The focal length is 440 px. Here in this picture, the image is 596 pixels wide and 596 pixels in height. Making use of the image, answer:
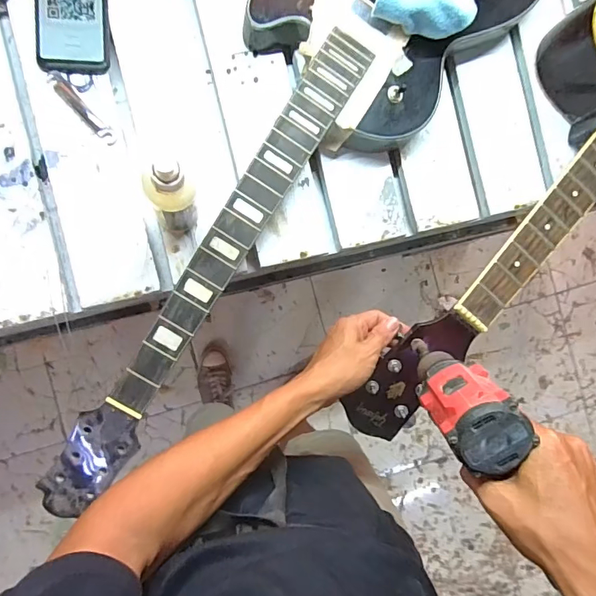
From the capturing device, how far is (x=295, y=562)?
1.104 ft

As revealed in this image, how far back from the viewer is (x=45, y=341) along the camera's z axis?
46.69 inches

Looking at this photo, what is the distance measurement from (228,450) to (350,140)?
0.385 metres

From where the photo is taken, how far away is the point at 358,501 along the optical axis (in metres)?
0.477

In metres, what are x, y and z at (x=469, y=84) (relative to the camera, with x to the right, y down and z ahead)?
(0.224, -0.280, 0.595)

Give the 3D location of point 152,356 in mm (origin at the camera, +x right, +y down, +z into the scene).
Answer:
(-158, 64, 469)

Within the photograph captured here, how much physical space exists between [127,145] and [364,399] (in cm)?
40.3

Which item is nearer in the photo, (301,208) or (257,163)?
(257,163)

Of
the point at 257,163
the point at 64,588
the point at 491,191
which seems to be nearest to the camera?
the point at 64,588

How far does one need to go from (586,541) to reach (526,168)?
462 mm

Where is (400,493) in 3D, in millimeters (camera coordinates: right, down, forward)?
(314, 608, 1387)

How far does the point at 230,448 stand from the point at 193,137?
0.365m

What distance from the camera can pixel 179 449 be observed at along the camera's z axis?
1.213ft

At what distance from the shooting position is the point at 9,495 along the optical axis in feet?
3.800

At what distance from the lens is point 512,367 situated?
146.2 cm

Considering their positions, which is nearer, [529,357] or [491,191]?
[491,191]

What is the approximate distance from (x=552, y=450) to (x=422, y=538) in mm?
1266

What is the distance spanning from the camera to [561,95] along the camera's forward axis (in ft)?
1.920

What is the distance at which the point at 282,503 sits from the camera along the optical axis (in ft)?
1.369

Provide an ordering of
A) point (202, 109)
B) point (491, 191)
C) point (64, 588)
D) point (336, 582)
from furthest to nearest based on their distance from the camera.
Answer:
1. point (491, 191)
2. point (202, 109)
3. point (336, 582)
4. point (64, 588)

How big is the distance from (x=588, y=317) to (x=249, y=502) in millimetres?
1493

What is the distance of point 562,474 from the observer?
0.319 metres
